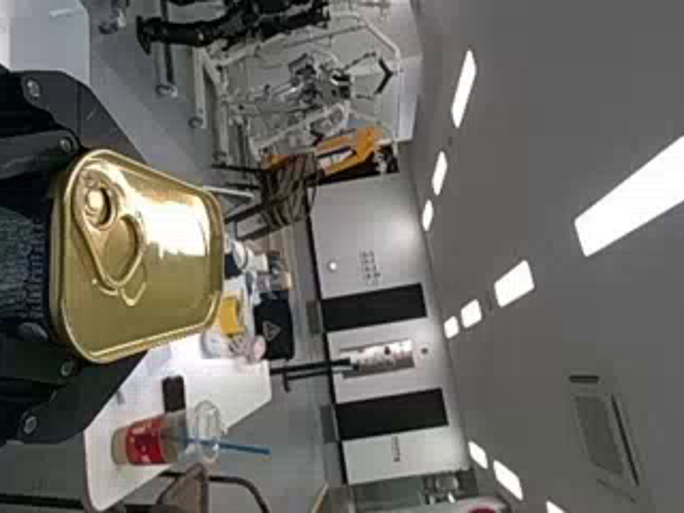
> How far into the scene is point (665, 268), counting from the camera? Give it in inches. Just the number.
97.6
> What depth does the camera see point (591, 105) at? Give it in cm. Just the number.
293.9
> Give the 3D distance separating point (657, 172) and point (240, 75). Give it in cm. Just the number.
372.6
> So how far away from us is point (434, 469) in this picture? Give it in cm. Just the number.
785.6
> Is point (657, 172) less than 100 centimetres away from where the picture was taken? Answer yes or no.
no
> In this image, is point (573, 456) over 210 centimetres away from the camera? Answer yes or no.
yes
